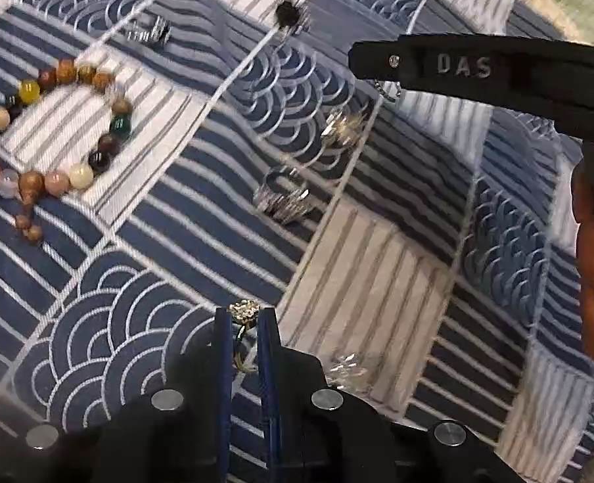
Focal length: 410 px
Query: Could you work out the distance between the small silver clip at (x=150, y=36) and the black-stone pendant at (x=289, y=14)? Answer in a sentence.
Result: Going straight from the small silver clip at (x=150, y=36) to the black-stone pendant at (x=289, y=14) covers 8.0 cm.
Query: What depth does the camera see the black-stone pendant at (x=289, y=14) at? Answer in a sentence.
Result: Relative to the camera, the black-stone pendant at (x=289, y=14) sits at a depth of 20.5 cm.
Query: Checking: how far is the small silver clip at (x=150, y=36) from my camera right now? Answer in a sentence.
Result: The range from the camera to the small silver clip at (x=150, y=36) is 17.9 cm.
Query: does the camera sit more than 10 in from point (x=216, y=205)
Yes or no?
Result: no
